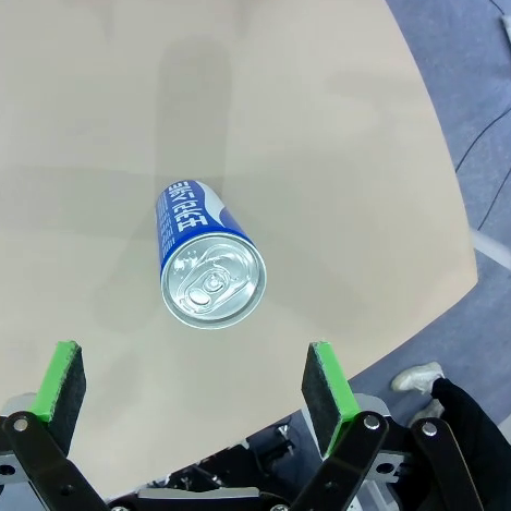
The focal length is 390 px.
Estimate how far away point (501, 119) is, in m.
1.194
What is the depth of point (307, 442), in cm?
156.2
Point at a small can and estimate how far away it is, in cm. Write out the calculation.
Position in the image: (213, 266)
Opposite edges: (160, 257), (257, 250)
Apparent size = √((257 − 160)² + (257 − 250)²) = 97 px
Physical size ≈ 4.7 cm
Depth = focal length × physical size / apparent size = 390 × 4.7 / 97 = 18.9 cm
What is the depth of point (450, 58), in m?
1.089
